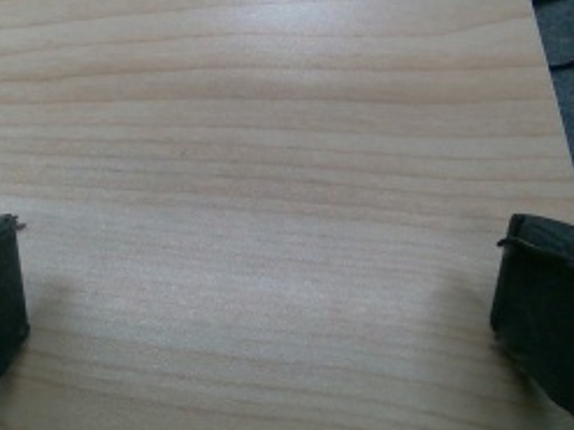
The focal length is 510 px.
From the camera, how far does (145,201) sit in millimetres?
110

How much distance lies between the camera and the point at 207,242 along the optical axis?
0.353 ft

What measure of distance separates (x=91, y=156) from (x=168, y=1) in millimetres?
53

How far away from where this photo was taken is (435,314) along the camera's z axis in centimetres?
10.7

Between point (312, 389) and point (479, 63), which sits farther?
point (479, 63)

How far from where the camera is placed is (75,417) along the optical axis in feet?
0.295

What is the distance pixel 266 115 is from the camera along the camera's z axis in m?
0.123

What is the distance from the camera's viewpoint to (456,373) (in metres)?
0.103

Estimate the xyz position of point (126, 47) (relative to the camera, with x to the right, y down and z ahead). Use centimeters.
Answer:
(-4.2, -4.4, 12.7)

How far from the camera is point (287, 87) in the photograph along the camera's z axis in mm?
127

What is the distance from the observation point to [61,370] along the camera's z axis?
9.3cm

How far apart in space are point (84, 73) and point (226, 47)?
3.7 cm

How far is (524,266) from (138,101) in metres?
0.089

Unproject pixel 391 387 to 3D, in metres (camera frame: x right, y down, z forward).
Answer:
(0.019, 0.033, 0.100)

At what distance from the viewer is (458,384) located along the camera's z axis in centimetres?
10.2

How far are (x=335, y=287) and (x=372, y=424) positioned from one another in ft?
0.087

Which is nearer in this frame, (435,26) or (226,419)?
(226,419)

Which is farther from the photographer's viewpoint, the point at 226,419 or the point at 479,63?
the point at 479,63

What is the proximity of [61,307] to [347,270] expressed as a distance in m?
0.059

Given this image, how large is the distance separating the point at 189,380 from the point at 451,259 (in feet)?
0.197

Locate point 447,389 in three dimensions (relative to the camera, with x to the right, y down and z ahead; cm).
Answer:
(3.0, 3.3, 10.1)
